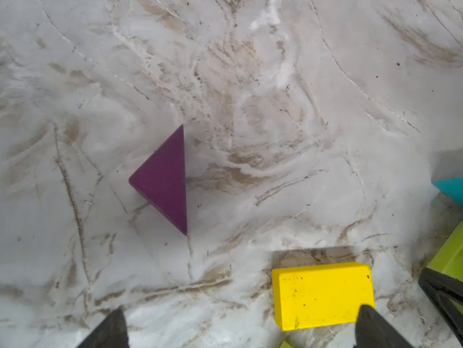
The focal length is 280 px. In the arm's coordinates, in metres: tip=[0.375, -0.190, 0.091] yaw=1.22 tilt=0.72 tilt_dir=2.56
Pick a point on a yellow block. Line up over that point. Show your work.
Yellow block: pixel (320, 294)
Going straight down, the gripper lands at: (214, 282)
Gap right in the image ≈ 0.062 m
Gap up in the image ≈ -0.006 m
Image right, in the arm's axes = (cos(yaw), sin(yaw)) = (cos(1.22), sin(1.22)) = (0.344, 0.939)
Image up, in the arm's axes = (-sin(yaw), cos(yaw)) = (-0.939, 0.344)
Move = gap right · image right + gap up · image up = 0.062 · (0.344, 0.939) + (-0.006) · (-0.939, 0.344) = (0.027, 0.056) m
New position = tip + move = (0.375, -0.190) + (0.027, 0.056) = (0.402, -0.134) m
Distance to move = √(0.027² + 0.056²) = 0.062 m
Already lined up (within 0.02 m)? 0.062 ≥ 0.02, so no
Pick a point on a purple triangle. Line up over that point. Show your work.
Purple triangle: pixel (163, 179)
Going straight down, the gripper lands at: (214, 282)
Gap right in the image ≈ -0.030 m
Gap up in the image ≈ 0.054 m
Image right, in the arm's axes = (cos(yaw), sin(yaw)) = (cos(1.22), sin(1.22)) = (0.344, 0.939)
Image up, in the arm's axes = (-sin(yaw), cos(yaw)) = (-0.939, 0.344)
Move = gap right · image right + gap up · image up = -0.030 · (0.344, 0.939) + 0.054 · (-0.939, 0.344) = (-0.061, -0.010) m
New position = tip + move = (0.375, -0.190) + (-0.061, -0.010) = (0.314, -0.200) m
Distance to move = √((-0.061)² + (-0.010)²) = 0.062 m
Already lined up (within 0.02 m)? 0.062 ≥ 0.02, so no
